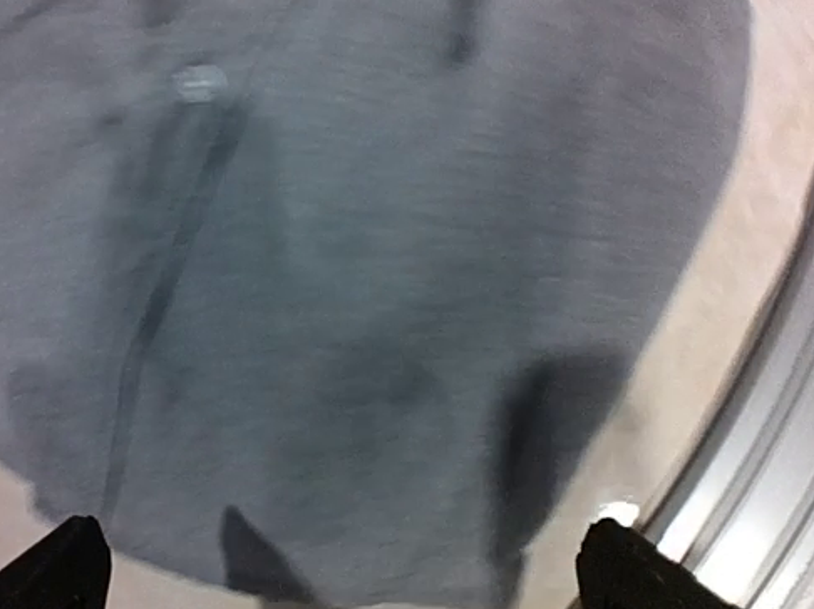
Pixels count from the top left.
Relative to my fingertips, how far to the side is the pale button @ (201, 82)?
left by 43 mm
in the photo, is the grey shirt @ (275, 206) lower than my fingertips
nope
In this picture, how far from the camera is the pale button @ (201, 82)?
~164 mm
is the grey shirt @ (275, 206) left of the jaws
yep
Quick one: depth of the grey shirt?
~163 mm
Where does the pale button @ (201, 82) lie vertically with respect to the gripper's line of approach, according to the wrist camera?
up by 69 mm
